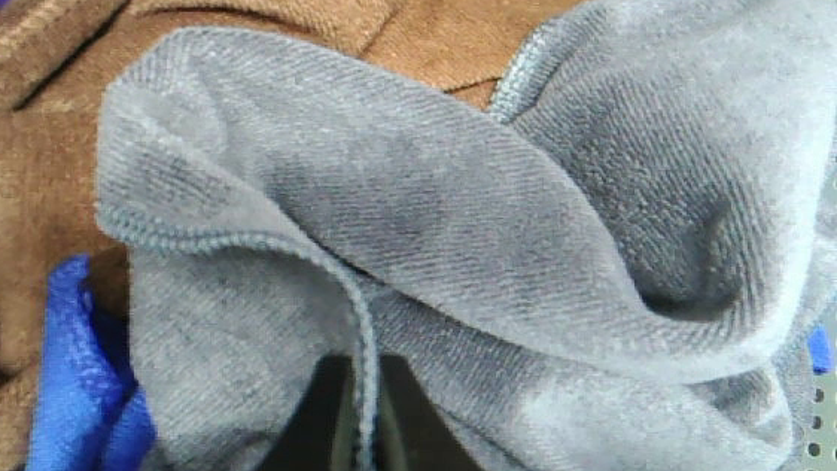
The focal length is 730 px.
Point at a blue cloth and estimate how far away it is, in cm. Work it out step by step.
Location: (94, 434)
Edge pixels: (32, 429), (147, 447)
Apparent span = √((147 − 32)² + (447 − 429)²) = 116 px
Real span ≈ 2.1 cm
Distance = focal length × real span ÷ apparent span = 730 × 2.1 ÷ 116 = 13.2 cm
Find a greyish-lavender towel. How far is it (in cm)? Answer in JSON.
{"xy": [593, 260], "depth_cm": 15.2}
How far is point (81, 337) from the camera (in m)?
0.14
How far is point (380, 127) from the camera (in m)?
0.17
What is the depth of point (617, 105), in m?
0.17
